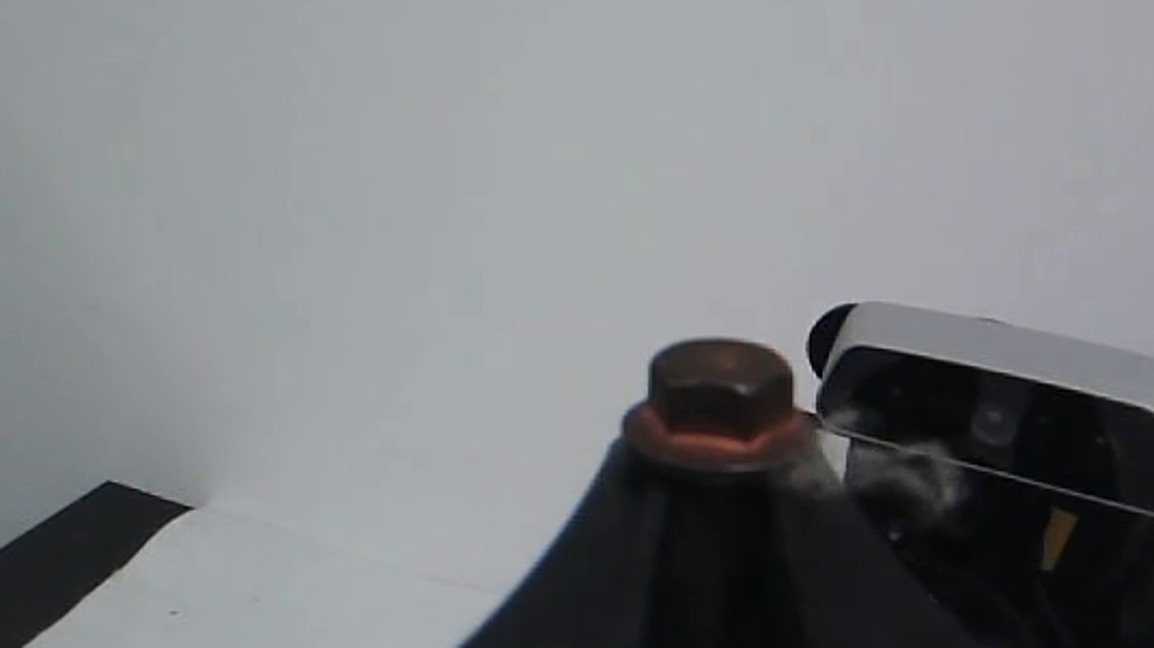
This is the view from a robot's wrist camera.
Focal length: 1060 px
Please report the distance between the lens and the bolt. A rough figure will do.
4 inches

